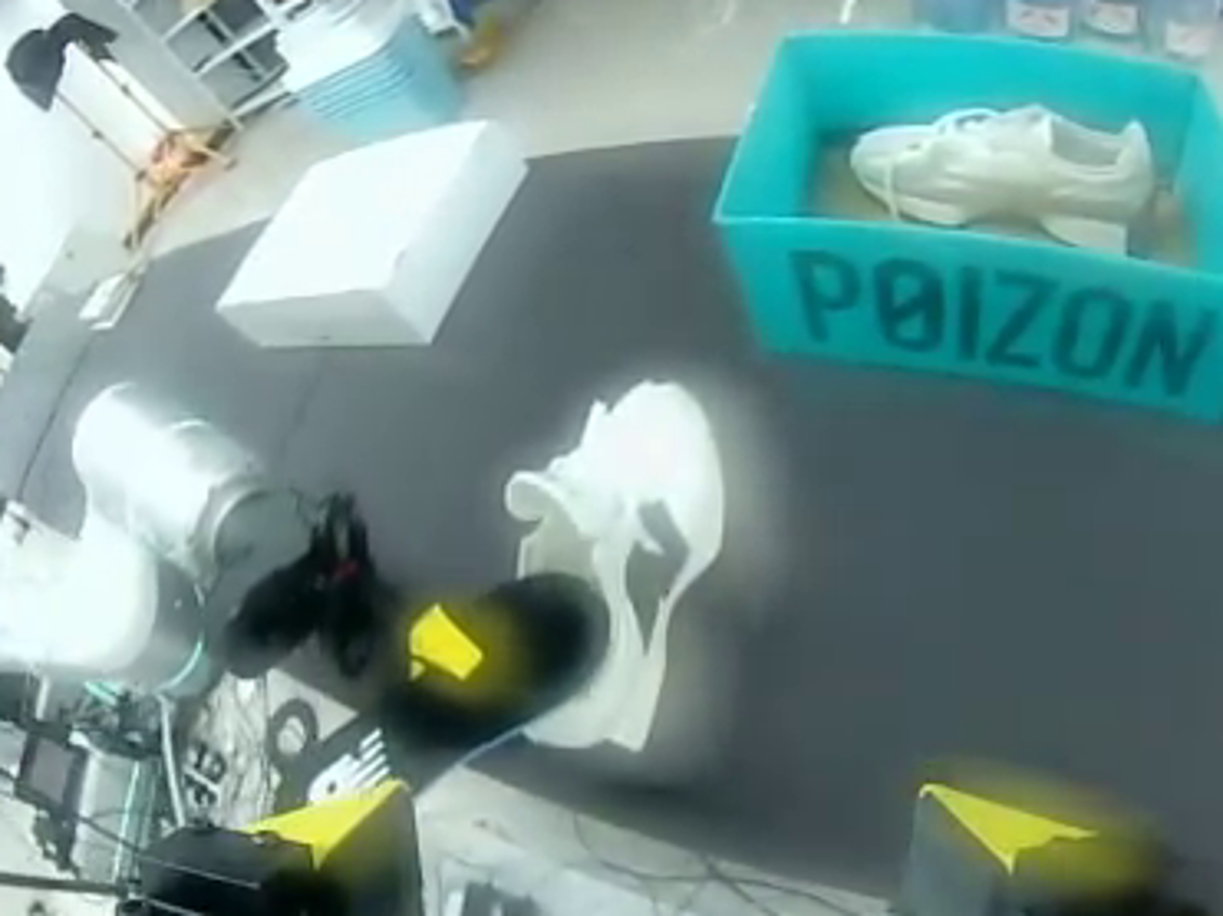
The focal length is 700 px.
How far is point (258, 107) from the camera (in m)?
3.641
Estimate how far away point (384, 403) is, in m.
0.716
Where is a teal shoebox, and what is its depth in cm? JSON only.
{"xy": [888, 291], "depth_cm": 45.5}
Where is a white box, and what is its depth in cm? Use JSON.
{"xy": [370, 248], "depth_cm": 67.7}
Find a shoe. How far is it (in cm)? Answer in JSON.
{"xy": [624, 512], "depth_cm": 46.0}
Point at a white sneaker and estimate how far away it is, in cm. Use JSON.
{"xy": [1036, 166], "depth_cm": 45.9}
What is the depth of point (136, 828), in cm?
147.0
